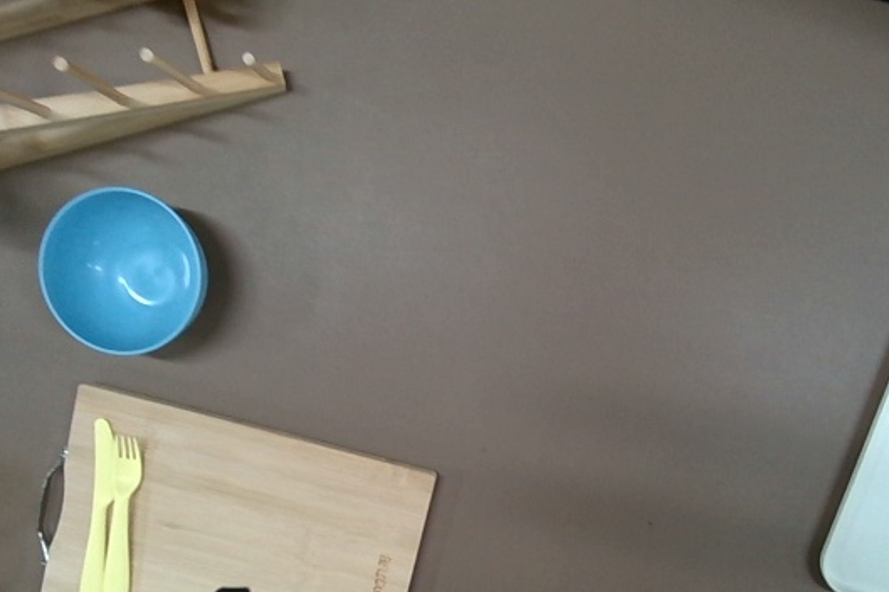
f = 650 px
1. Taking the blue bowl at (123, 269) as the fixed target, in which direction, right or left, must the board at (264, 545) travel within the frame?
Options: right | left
left
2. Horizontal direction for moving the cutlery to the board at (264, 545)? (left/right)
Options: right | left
right
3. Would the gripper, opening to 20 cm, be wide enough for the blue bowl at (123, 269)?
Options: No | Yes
Yes
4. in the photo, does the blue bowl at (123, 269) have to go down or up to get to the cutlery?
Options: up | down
down
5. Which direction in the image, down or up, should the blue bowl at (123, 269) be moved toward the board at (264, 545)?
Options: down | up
down
